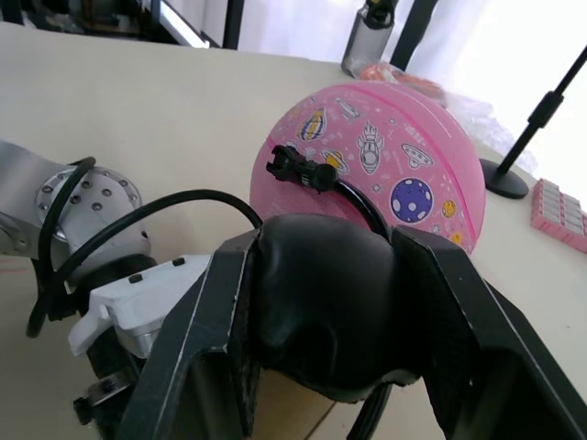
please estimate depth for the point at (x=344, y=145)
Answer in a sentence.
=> I'd estimate 21.1 centimetres.
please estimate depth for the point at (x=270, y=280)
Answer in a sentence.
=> I'd estimate 7.1 centimetres.
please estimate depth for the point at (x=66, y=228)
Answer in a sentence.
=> I'd estimate 19.4 centimetres.
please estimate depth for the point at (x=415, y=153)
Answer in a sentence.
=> I'd estimate 20.9 centimetres.
